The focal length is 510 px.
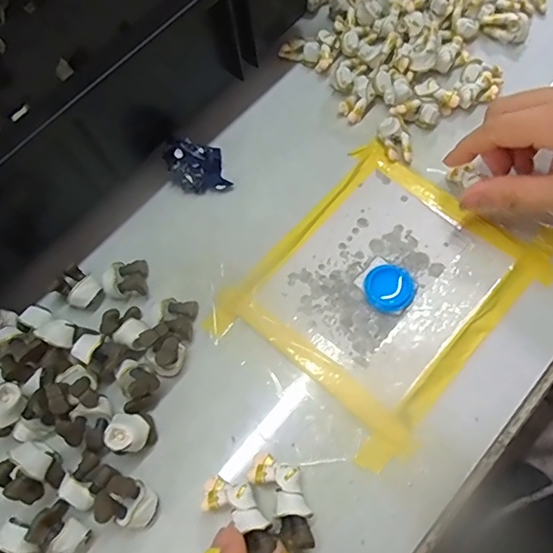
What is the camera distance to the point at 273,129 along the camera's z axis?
1.226 feet

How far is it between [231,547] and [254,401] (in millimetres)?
83

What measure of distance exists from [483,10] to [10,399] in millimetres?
407

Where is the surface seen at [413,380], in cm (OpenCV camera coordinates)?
(7.8, 5.9, 28.9)

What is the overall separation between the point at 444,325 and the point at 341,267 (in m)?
0.07

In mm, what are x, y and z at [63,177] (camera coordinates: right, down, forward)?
(-149, -70, 358)

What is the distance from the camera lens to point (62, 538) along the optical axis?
26.0cm

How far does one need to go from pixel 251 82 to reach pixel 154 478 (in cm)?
28.5

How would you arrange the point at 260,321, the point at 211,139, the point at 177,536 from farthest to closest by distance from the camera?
1. the point at 211,139
2. the point at 260,321
3. the point at 177,536

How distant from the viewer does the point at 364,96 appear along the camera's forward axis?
0.36 metres

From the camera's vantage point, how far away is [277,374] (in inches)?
11.87

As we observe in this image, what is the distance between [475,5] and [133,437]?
1.228ft

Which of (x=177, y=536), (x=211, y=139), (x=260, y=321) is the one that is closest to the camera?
(x=177, y=536)

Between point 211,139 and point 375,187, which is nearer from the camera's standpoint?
point 375,187

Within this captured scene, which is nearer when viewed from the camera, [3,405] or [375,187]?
[3,405]

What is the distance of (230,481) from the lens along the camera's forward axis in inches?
10.88

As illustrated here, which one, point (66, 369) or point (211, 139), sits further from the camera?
point (211, 139)

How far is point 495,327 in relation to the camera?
296 mm

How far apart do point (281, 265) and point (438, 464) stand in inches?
5.73

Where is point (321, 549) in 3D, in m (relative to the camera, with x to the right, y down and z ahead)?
(0.023, 0.141, 0.264)

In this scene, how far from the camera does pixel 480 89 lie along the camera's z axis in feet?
1.13

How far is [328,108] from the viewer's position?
37.2 cm

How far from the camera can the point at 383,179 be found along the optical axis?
0.34m
